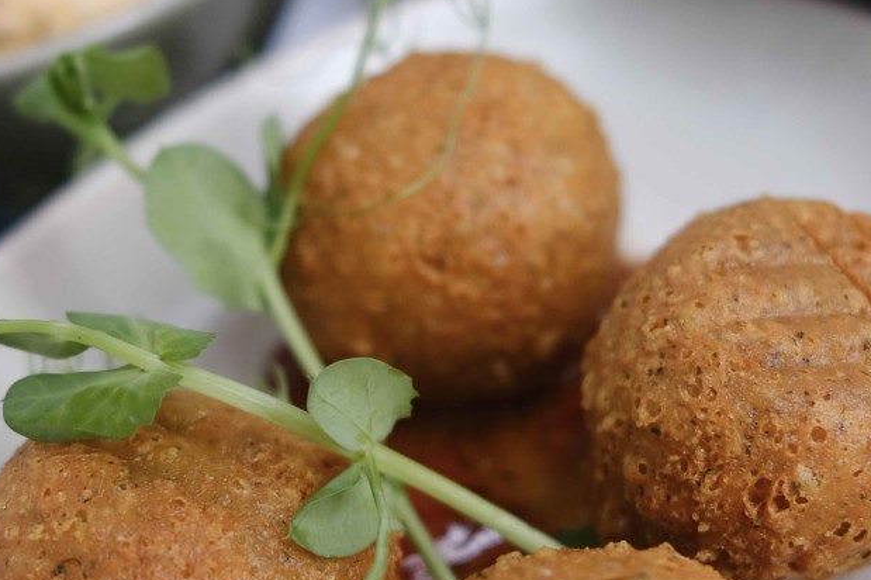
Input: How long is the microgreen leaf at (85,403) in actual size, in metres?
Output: 0.019 metres
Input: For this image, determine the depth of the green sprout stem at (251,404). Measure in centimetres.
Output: 20.5 centimetres
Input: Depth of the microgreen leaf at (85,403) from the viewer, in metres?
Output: 0.201 metres
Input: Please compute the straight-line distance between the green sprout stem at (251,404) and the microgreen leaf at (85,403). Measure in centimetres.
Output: 1.7 centimetres
